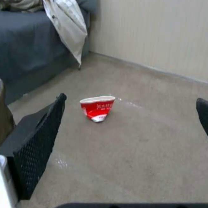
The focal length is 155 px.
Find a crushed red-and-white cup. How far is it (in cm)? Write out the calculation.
Location: (97, 108)
Opposite edges: (83, 111), (111, 107)
Size in pixels = √((111 − 83)² + (111 − 107)²) = 28 px
Actual size ≈ 13.2 cm
Depth = focal length × actual size ÷ size in pixels = 155 × 13.2 ÷ 28 = 73.1 cm
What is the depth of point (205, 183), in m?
0.536
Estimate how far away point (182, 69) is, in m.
1.098
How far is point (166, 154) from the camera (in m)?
0.619
